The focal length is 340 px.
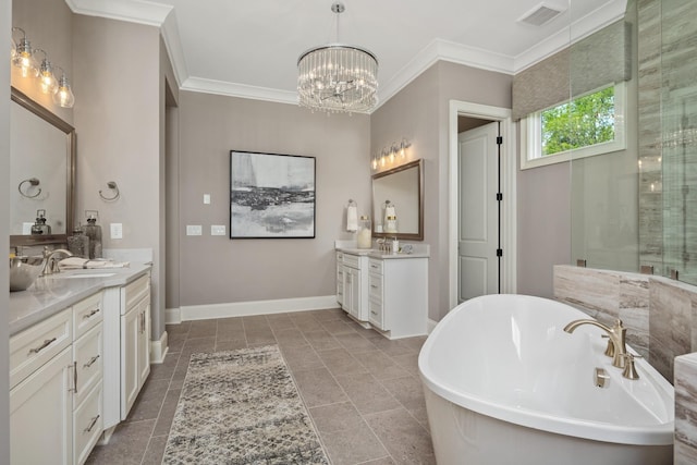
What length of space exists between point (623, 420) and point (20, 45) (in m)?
3.51

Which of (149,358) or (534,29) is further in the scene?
(534,29)

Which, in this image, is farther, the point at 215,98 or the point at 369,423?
the point at 215,98

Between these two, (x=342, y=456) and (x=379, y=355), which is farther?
(x=379, y=355)

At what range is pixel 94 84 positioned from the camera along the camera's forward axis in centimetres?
265

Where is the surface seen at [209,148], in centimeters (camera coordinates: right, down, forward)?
(-174, -105, 423)

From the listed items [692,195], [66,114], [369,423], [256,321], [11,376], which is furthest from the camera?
[256,321]

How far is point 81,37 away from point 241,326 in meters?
3.03

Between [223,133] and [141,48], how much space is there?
1.55 meters

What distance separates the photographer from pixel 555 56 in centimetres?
321

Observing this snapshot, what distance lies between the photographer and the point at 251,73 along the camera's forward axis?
13.1ft

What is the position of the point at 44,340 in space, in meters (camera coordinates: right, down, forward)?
(-1.09, 0.38, 1.20)

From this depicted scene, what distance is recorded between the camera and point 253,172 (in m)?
4.37

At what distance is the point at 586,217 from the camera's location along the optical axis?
2.53 m

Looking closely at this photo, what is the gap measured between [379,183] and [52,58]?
347 cm

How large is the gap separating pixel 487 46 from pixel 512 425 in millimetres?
3554

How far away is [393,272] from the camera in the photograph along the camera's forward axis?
3551mm

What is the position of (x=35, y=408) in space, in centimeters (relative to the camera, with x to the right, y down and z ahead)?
(-106, 60, 114)

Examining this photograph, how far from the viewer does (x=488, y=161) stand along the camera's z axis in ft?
12.9

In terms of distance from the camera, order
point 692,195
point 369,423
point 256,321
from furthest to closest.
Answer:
point 256,321 > point 369,423 > point 692,195

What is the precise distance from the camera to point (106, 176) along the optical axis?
267 centimetres

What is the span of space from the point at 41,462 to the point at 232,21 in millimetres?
3246

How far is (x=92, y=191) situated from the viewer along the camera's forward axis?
263cm
